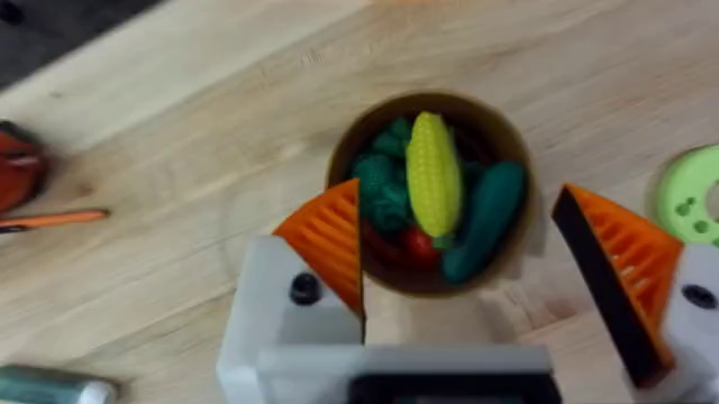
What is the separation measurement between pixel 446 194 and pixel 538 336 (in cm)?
19.0

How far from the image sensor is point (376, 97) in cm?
38.7

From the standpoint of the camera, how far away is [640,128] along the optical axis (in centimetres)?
35.8

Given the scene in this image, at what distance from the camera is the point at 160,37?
41.9 cm

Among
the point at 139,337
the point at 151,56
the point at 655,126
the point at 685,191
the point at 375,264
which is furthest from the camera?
the point at 151,56

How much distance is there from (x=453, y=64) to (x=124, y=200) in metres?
0.346

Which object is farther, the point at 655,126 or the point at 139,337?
the point at 139,337

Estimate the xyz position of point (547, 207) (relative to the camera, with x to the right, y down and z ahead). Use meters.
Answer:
(0.168, 0.001, 0.360)

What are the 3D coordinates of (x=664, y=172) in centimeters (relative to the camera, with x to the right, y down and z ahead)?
(26.3, -2.9, 34.9)

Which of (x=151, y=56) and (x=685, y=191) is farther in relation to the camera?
(x=151, y=56)

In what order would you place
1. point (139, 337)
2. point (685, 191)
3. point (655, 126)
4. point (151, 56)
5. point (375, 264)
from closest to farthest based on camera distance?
point (375, 264)
point (685, 191)
point (655, 126)
point (139, 337)
point (151, 56)

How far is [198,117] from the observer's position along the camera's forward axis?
0.406m

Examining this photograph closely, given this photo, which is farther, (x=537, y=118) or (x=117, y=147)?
(x=117, y=147)

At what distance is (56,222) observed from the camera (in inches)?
15.73

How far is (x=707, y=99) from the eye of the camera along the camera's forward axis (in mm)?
354

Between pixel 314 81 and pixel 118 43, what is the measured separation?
0.699 ft

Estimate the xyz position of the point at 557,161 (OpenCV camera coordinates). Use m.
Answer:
(0.179, -0.040, 0.363)

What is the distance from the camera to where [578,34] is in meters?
0.373

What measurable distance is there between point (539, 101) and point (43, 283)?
508 millimetres

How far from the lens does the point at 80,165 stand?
415 mm

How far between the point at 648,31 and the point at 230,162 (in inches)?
15.80

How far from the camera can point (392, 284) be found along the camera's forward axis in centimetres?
27.8

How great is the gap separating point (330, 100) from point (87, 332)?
0.325 meters
